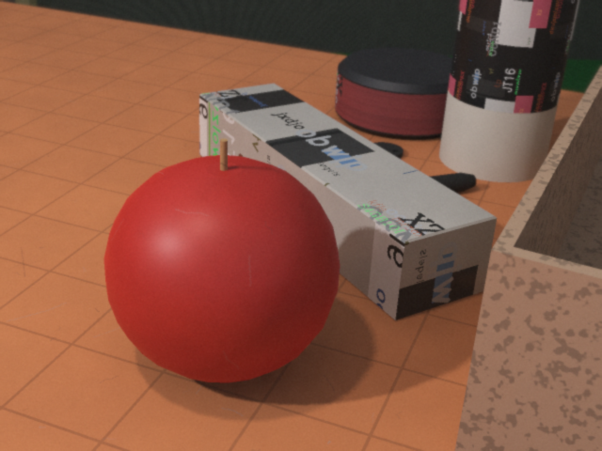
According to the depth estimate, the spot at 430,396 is eleven inches from the camera.
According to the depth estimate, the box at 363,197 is thirteen inches from the camera.
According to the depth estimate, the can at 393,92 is nineteen inches from the camera.
